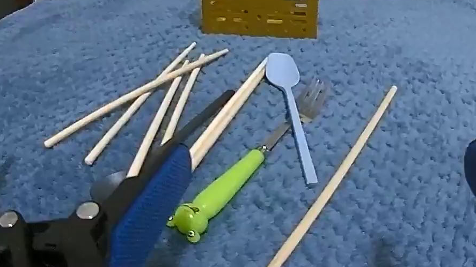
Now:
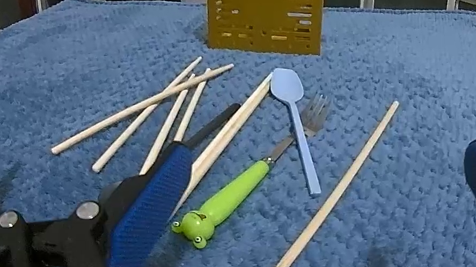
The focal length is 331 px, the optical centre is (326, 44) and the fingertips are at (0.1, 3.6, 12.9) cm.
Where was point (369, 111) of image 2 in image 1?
[366, 97]
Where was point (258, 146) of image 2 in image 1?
[253, 134]
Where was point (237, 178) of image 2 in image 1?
[231, 168]
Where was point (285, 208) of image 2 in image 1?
[281, 199]
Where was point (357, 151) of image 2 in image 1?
[354, 139]
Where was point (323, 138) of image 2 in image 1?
[319, 124]
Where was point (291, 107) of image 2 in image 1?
[287, 93]
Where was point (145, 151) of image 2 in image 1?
[138, 142]
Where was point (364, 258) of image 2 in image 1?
[362, 251]
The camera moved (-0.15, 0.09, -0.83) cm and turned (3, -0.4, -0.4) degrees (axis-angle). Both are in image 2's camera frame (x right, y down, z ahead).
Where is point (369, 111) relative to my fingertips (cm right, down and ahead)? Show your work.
Same point in image 1: (366, 97)
Lens distortion: small
Without the rotation = (366, 97) rotated by (-3, 0.4, 0.4) degrees = (368, 115)
Shift in y = 115 − 111 = 4 px, too small to triangulate
Depth by eye ≈ 30.4 cm
Right of the camera ≈ 4.0 cm
Down from the camera ≈ 6.3 cm
From the fingertips = (right, down, depth) − fingertips = (4.0, 6.3, 30.4) − (0.1, 3.6, 12.9) = (3.9, 2.7, 17.5) cm
Is that point where the fingertips would close? no
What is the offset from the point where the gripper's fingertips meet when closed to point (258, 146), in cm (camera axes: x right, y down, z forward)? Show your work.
Same point in image 1: (253, 134)
Lens distortion: small
Without the rotation = (253, 134) rotated by (-3, 0.4, 0.4) degrees = (254, 152)
Shift in y = 152 − 146 = 6 px, too small to triangulate
Depth by eye ≈ 24.5 cm
Right of the camera ≈ -5.3 cm
Down from the camera ≈ 7.9 cm
From the fingertips = (right, down, depth) − fingertips = (-5.3, 7.9, 24.5) − (0.1, 3.6, 12.9) = (-5.4, 4.3, 11.6) cm
Is that point where the fingertips would close? no
